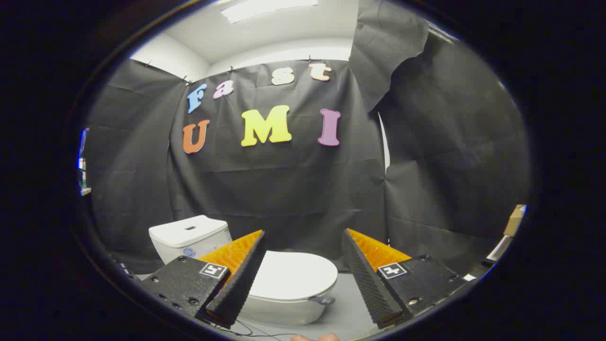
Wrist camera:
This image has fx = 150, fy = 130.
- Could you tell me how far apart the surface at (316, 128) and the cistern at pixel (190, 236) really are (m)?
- Approximately 1.030 metres.
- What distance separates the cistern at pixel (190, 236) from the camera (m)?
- Approximately 0.374 metres.
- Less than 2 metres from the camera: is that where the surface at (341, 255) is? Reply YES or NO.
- YES.
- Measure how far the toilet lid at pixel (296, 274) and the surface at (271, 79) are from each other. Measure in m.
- Approximately 1.470 metres.
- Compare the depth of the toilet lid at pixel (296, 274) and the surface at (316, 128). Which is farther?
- The surface at (316, 128).
